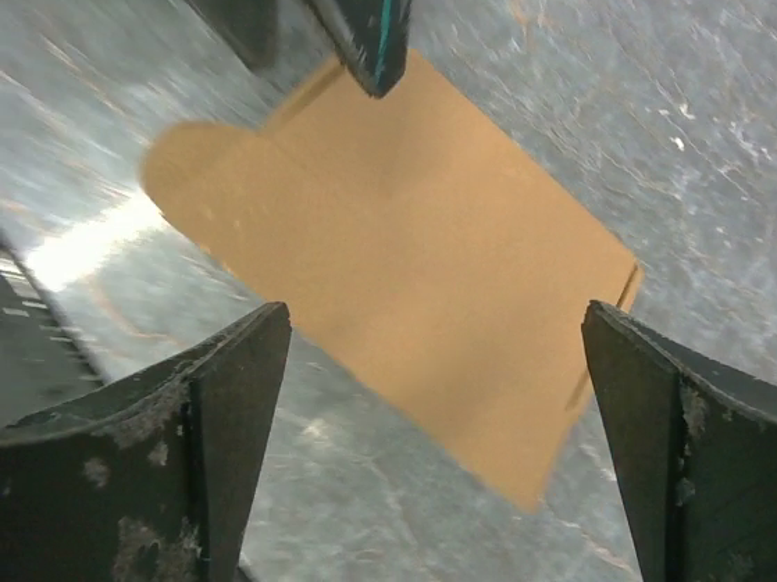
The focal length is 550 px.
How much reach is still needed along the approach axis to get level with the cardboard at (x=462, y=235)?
11.7 cm
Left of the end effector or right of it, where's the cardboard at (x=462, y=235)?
Right
